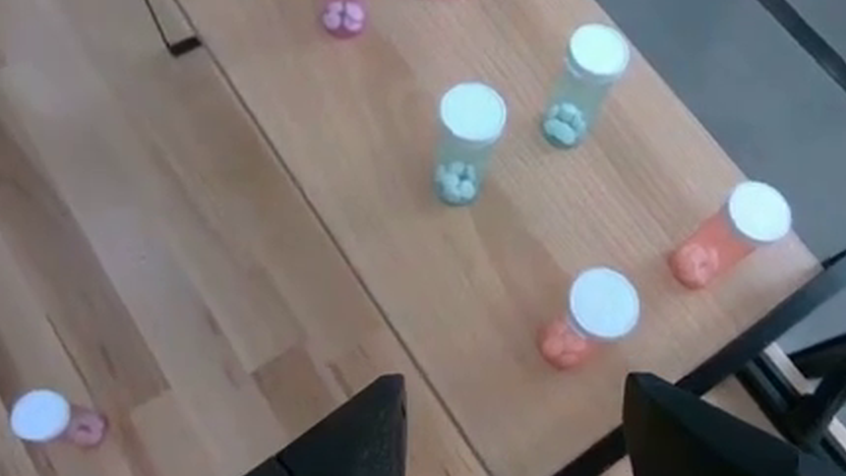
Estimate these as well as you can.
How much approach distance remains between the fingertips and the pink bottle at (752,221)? 149mm.
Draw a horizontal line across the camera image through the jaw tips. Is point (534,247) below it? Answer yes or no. No.
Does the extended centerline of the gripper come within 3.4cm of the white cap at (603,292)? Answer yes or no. No.
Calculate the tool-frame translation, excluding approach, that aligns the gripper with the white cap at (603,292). 39mm right / 28mm down.
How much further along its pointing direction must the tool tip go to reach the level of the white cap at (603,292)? 123mm.
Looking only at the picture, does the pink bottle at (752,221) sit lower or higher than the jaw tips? Higher.
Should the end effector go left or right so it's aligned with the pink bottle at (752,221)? Right.
